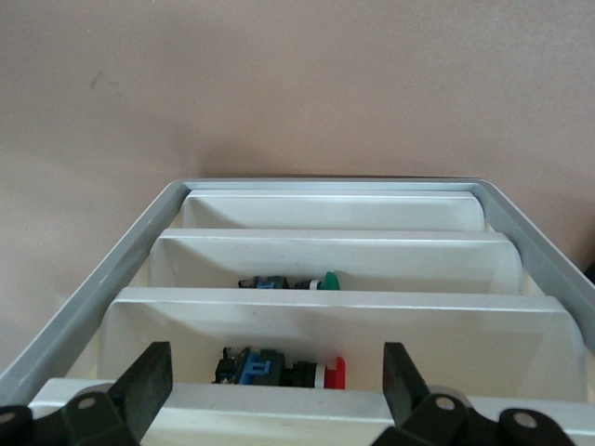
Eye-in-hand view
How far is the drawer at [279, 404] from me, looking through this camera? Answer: 0.149 m.
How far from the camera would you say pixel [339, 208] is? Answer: 0.316 m.
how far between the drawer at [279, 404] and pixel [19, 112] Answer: 0.355 m.
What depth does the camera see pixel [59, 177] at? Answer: 0.359 m.
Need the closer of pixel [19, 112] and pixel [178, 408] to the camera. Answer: Pixel [178, 408].
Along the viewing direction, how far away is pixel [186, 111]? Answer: 0.311 m.
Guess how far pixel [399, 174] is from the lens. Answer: 0.321 m.
